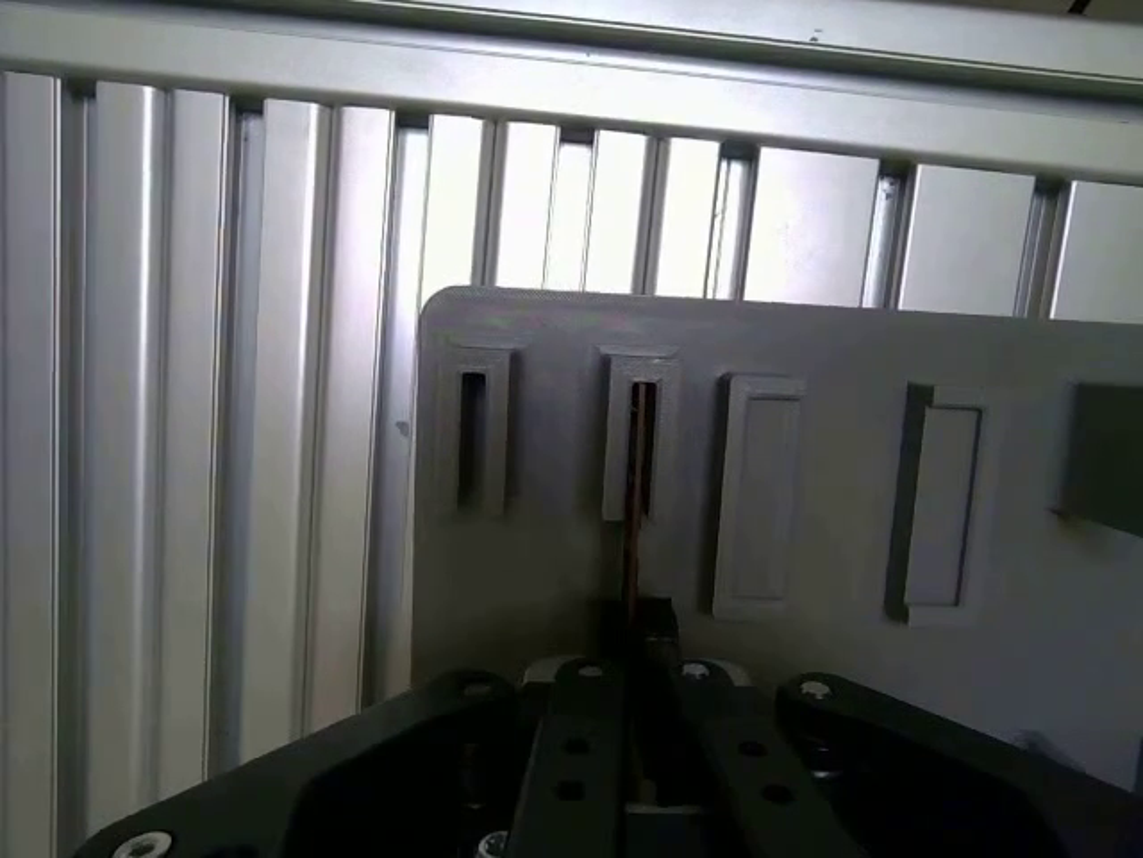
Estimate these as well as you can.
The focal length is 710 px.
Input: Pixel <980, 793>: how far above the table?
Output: 9 centimetres
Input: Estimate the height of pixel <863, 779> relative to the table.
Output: 7 centimetres
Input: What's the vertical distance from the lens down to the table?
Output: 18 centimetres
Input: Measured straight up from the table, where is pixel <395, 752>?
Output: 8 centimetres
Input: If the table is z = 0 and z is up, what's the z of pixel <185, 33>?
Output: 0 centimetres
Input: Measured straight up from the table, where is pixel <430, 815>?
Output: 8 centimetres
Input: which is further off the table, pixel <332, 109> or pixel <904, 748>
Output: pixel <904, 748>
